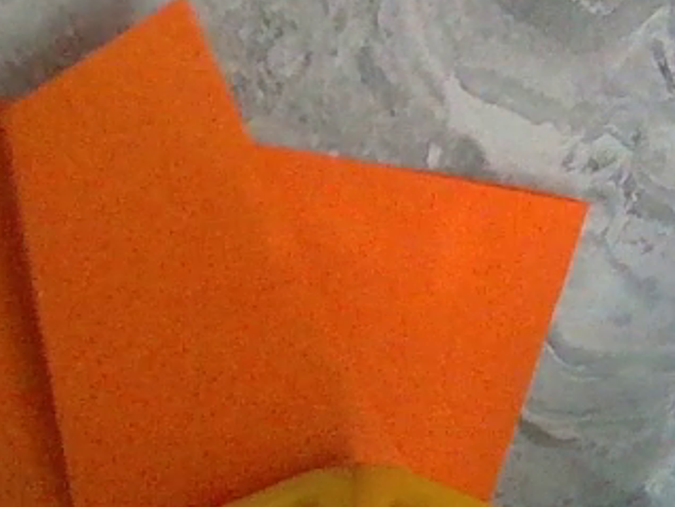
Q1. Could you estimate how far the spot at x=198, y=272 is from the camera? I need it in centimetres.
A1. Looks like 7.0 cm.

Q2. By what amount is the spot at x=635, y=22 deeper than the spot at x=359, y=126? I need it in centimetres.
A2. Estimated 2.8 cm.

Q3. Distance of the spot at x=635, y=49 from camera < 20 cm?
A3. yes

Q4. what is distance of the spot at x=15, y=261 to the camera
I need it in centimetres.
A4. Close to 6.0 cm.

Q5. I'd like the distance from the camera to the spot at x=406, y=272. I need it in centimetres.
A5. Maybe 9.0 cm.

